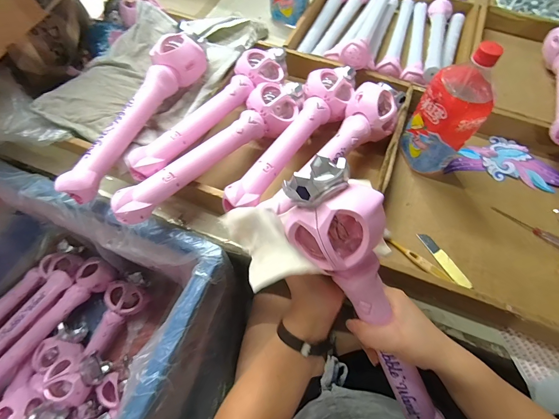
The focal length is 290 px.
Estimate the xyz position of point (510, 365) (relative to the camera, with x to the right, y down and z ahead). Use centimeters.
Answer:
(31.7, 21.2, 39.4)

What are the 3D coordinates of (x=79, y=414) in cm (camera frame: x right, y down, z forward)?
(-42.0, 43.1, 66.7)

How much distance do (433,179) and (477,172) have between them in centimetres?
8.6

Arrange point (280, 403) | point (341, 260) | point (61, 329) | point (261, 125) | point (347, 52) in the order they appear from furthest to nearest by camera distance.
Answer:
point (61, 329), point (347, 52), point (261, 125), point (280, 403), point (341, 260)

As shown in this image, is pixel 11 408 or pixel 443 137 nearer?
pixel 443 137

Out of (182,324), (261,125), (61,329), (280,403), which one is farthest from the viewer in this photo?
(61,329)

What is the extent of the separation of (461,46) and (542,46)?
179 mm

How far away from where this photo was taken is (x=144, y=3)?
603mm

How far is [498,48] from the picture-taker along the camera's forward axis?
346 millimetres

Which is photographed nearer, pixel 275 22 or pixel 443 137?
pixel 443 137

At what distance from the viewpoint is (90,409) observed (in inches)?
26.85

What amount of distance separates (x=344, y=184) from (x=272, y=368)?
20.6cm

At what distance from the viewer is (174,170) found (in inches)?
16.82

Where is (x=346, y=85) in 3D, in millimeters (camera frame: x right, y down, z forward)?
(127, -232, 532)

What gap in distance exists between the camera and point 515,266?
1.475 feet

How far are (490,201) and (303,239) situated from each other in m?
0.411

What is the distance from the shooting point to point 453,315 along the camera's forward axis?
16.56 inches

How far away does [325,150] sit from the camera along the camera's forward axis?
46.1cm

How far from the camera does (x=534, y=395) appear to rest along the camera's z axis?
380 mm

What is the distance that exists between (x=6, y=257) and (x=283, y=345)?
0.809 meters

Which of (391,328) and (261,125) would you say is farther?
(261,125)

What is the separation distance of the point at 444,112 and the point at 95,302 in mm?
912

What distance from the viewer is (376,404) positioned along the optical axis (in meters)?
0.400
